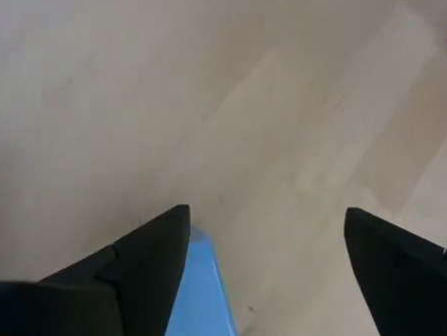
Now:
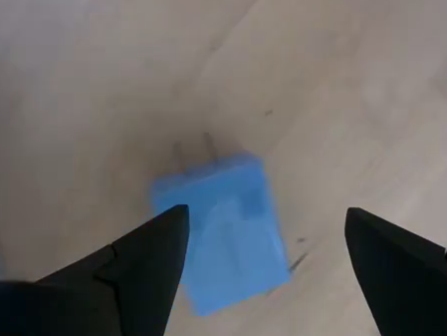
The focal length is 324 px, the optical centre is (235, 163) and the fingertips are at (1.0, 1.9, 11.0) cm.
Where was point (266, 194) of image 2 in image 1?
[216, 266]
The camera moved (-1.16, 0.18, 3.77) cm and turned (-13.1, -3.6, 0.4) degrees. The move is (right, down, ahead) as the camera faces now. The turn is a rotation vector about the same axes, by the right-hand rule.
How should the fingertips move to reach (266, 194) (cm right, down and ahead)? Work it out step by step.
Match in image 1: (216, 266)
Lens distortion: small
Corrected for the turn = (216, 266) rotated by (13.1, 3.6, -0.4) degrees = (237, 189)
Shift in x = 237 - 266 = -29 px
Pixels from centre = 237 - 235 = 2 px
Depth = (focal length * move right - pixels from centre * move ahead) / shift = (324 * (-1.16) - 2 * 3.77) / (-29) = (-375.84 - 7.54) / (-29) = -383.38 / (-29) = 13.2 cm
Right of the camera = (x - centre x) * depth / focal length = (266 - 235) * 13.2 / 324 = 1.3 cm
Down from the camera = (y - centre y) * depth / focal length = (194 - 163) * 13.2 / 324 = 1.3 cm
Offset = (right, down, depth) - fingertips = (1.3, 1.3, 13.2) - (1.0, 1.9, 11.0) = (0.3, -0.6, 2.2) cm
Would the fingertips close on that exact spot? no
